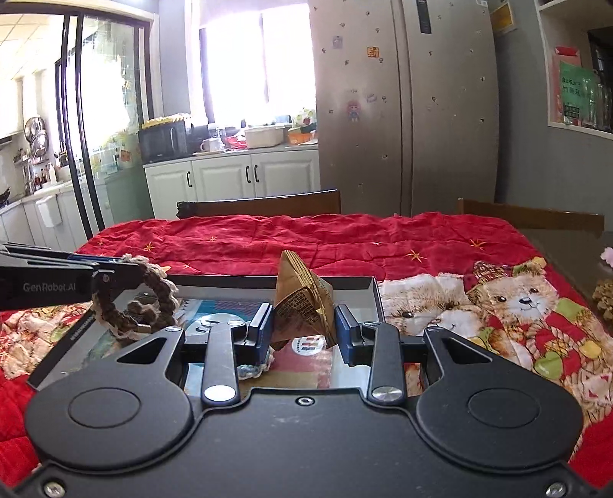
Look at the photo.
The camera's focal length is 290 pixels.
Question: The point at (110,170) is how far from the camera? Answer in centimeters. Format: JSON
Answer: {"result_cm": 173.6}

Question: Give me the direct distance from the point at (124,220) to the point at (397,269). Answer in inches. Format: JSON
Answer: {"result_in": 85.4}

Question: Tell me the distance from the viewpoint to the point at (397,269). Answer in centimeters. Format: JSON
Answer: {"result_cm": 36.6}

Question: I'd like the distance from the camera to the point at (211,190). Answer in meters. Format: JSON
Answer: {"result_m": 1.857}

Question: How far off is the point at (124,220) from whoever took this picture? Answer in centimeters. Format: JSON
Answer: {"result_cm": 189.4}

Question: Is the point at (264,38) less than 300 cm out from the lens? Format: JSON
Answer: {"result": true}

